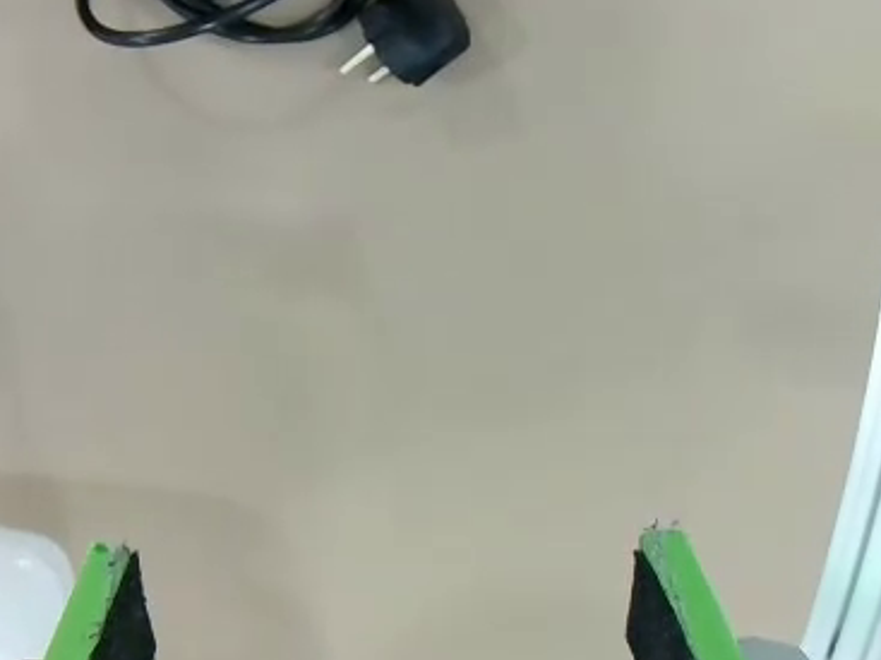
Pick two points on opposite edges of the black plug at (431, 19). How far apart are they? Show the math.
Actual size: about 3.5 cm
Endpoints: (377, 0), (468, 32)
Apparent size = sqrt((468 - 377)^2 + (32 - 0)^2) = 96 px
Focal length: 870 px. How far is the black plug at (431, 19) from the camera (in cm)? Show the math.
Depth = focal length * actual size / apparent size = 870 * 3.5 / 96 = 31.7 cm
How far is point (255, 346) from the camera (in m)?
0.362
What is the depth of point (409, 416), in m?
0.364
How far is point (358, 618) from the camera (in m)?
0.385
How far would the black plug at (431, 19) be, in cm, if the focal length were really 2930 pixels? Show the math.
Depth = focal length * actual size / apparent size = 2930 * 3.5 / 96 = 106.8 cm
